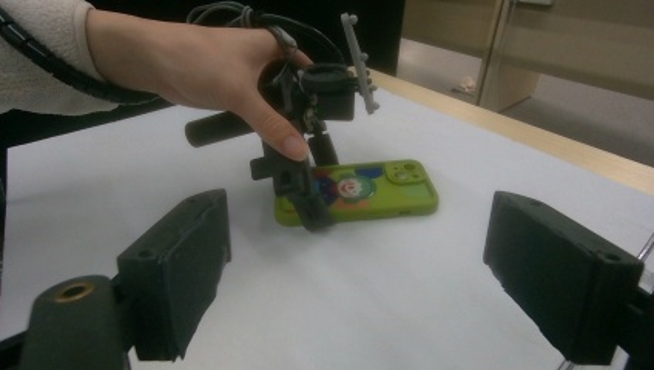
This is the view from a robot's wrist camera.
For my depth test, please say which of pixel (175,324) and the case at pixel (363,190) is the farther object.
case at pixel (363,190)
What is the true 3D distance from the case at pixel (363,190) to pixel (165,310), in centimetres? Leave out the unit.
26.6
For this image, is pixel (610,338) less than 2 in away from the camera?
no
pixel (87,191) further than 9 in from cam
yes
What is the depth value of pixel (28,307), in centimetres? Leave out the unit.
24.2
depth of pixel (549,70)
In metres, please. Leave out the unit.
1.433
